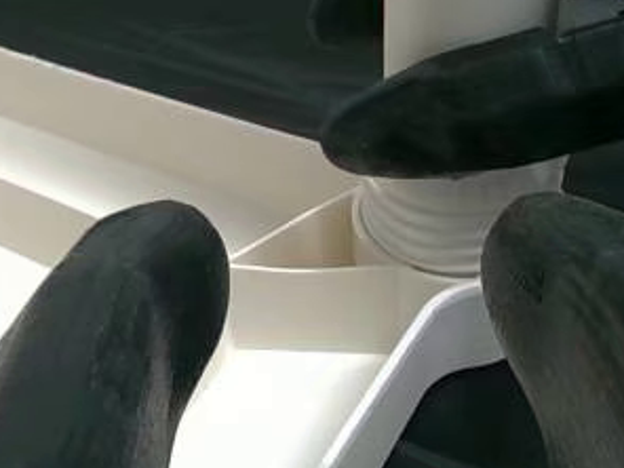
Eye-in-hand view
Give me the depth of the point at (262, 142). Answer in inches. The range from the camera to the point at (262, 142) is 10.1 inches.
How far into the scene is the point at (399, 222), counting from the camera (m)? In camera coordinates, the point at (399, 222) has a depth of 0.208 metres.
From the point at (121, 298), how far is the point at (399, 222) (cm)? Going straight from the point at (121, 298) to the point at (399, 222) covers 14.1 centimetres.
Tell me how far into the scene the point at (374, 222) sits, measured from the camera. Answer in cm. The distance between the lens and the point at (374, 222) is 21.6 centimetres.
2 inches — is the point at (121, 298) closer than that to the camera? no
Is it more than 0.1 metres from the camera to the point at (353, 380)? yes
